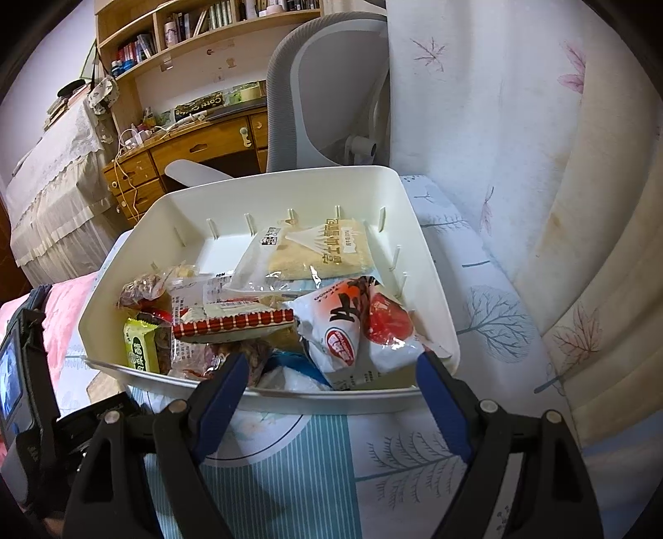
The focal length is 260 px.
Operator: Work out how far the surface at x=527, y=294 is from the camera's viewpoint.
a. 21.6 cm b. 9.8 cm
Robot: a
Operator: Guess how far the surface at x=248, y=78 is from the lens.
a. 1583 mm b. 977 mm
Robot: b
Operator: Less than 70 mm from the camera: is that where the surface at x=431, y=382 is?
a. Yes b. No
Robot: b
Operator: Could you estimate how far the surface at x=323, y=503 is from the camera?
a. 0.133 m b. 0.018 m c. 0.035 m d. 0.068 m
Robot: a
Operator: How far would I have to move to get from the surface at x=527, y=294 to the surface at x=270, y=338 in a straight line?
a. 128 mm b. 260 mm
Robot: b
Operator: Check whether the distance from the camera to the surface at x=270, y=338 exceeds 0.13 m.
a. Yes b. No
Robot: a
